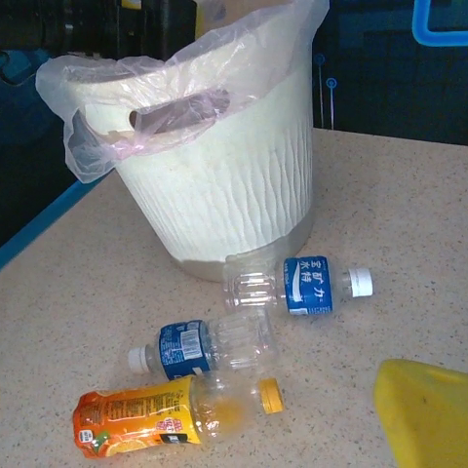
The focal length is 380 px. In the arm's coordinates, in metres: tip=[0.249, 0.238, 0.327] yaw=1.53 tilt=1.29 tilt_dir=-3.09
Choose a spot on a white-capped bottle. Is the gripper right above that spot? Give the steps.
White-capped bottle: pixel (236, 340)
Spot straight below the gripper: below the picture
Offset right in the picture ≈ -0.022 m
Offset up in the picture ≈ 0.165 m
Picture right, in the arm's axes = (cos(yaw), sin(yaw)) = (cos(1.53), sin(1.53)) = (0.041, 0.999)
Picture up, in the arm's axes = (-sin(yaw), cos(yaw)) = (-0.999, 0.041)
Move = offset right × picture right + offset up × picture up = -0.022 × (0.041, 0.999) + 0.165 × (-0.999, 0.041) = (-0.166, -0.015) m
Goal = tip + move = (0.249, 0.238) + (-0.166, -0.015) = (0.083, 0.223) m
Length of the move = √((-0.166)² + (-0.015)²) = 0.167 m
Lined up (within 0.02 m)? 0.167 ≥ 0.02, so no
